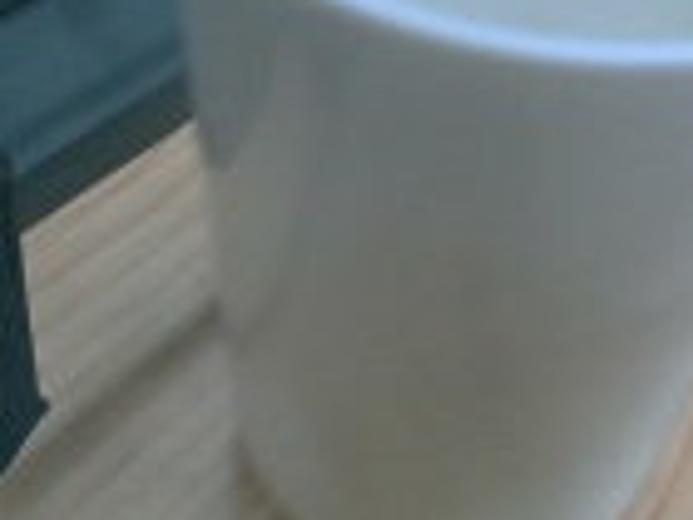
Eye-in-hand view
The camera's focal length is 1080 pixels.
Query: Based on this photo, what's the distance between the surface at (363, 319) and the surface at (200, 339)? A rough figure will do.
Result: About 3in, straight-line.
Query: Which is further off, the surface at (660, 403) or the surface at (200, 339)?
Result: That would be the surface at (200, 339).
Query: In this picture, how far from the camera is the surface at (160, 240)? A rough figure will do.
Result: Maybe 8in.
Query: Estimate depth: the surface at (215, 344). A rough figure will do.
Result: 7in.
